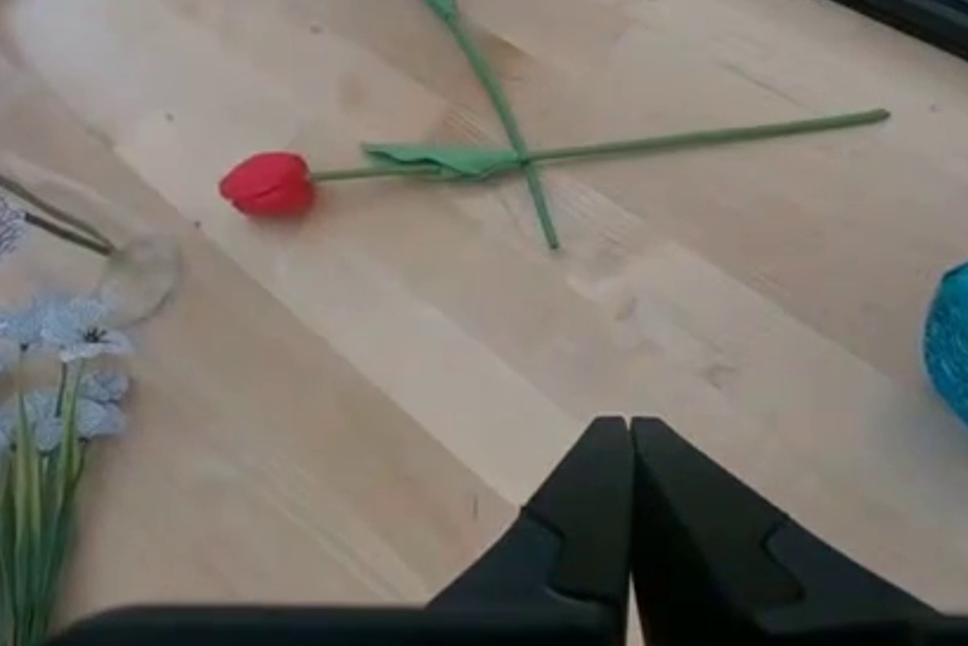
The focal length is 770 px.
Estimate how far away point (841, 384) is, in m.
0.324
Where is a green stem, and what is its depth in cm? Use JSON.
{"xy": [453, 22], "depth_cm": 44.0}
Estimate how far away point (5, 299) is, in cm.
42.5
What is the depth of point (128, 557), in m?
0.352
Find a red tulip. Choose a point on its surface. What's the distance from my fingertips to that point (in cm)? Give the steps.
Where the fingertips would meet: at (634, 443), depth ≈ 10.9 cm
Red tulip: at (268, 188), depth ≈ 39.5 cm
Forward = object depth - fingertip depth = 39.5 - 10.9 = 28.6 cm
Right of the fingertips ≈ -16.1 cm
Down from the fingertips ≈ -8.3 cm
Straight-line distance = sqrt(forward^2 + right^2 + down^2) = sqrt(28.6^2 + (-16.1)^2 + (-8.3)^2) = 33.9 cm
